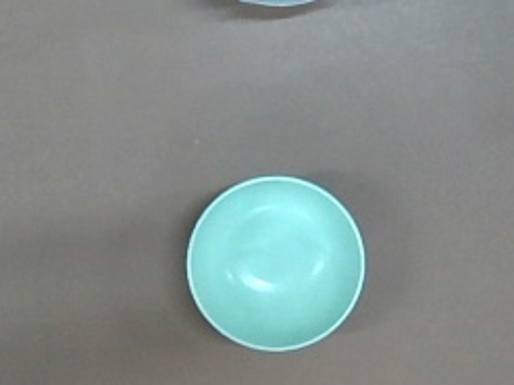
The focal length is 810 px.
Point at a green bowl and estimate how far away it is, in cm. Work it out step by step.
Pixel: (275, 248)
Endpoints: (188, 264), (365, 264)
Size in the image = 365 - 188 = 177 px
Actual size ≈ 13.8 cm
Distance from the camera = focal length · actual size / size in the image = 810 · 13.8 / 177 = 63.2 cm
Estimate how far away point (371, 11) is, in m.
0.64
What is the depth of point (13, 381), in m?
0.67
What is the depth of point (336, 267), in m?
0.64
